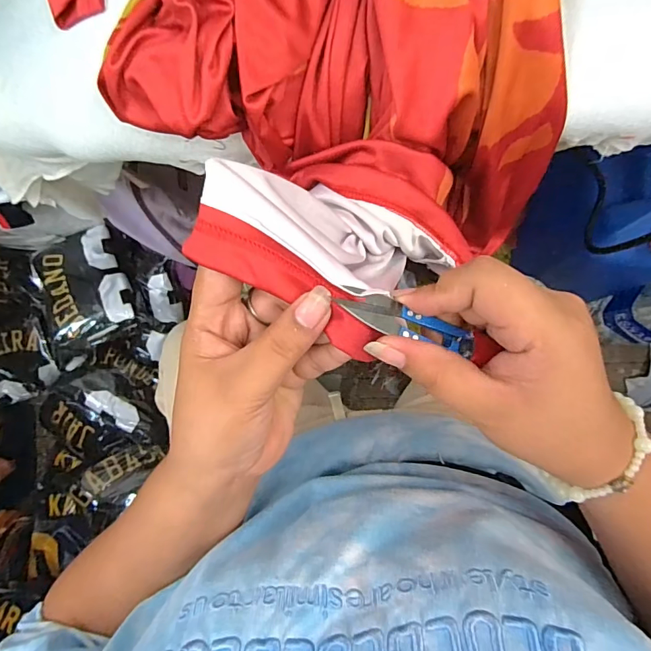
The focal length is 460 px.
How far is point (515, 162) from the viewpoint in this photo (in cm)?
34.3

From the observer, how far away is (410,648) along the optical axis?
0.19m

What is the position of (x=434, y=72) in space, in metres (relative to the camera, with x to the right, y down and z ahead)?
(0.064, -0.148, 0.268)

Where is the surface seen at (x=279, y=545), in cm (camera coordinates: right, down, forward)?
(-2.5, 12.1, 25.1)

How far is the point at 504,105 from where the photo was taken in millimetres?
294

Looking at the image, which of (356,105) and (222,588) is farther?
(356,105)

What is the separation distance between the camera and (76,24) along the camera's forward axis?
1.064ft

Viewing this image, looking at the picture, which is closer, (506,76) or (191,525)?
(191,525)

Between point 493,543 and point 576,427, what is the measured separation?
8.2 cm

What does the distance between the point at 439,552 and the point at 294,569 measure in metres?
0.07

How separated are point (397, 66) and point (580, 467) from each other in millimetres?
237

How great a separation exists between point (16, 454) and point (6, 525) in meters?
0.16

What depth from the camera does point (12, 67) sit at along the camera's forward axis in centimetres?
36.7

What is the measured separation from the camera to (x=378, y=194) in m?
0.30

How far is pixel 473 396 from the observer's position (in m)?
0.20

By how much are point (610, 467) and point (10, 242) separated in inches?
42.85

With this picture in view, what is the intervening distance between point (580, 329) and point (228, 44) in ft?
0.79

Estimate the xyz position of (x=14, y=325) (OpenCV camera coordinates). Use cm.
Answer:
(-70.4, 0.1, 103.1)

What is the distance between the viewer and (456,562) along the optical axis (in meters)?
0.22

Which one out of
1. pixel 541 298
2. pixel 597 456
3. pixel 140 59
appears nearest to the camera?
pixel 541 298

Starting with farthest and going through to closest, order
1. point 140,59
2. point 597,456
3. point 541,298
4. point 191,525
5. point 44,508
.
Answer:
point 44,508 > point 140,59 > point 191,525 > point 597,456 > point 541,298

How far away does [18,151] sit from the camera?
0.44m

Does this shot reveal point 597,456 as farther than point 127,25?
No
